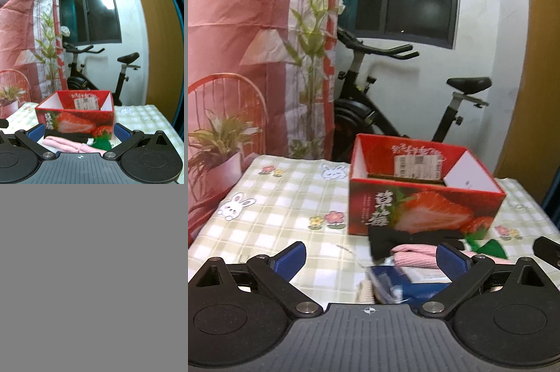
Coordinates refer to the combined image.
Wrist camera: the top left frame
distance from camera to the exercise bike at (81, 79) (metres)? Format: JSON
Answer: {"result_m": 1.274}
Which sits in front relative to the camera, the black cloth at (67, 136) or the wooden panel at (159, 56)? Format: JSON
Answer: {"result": "black cloth"}
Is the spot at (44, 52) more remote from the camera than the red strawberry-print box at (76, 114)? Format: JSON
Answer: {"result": true}
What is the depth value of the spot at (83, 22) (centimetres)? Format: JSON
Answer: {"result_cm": 145.2}
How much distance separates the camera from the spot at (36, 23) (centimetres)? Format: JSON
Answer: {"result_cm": 72.4}
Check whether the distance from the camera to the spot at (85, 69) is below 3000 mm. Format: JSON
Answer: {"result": true}
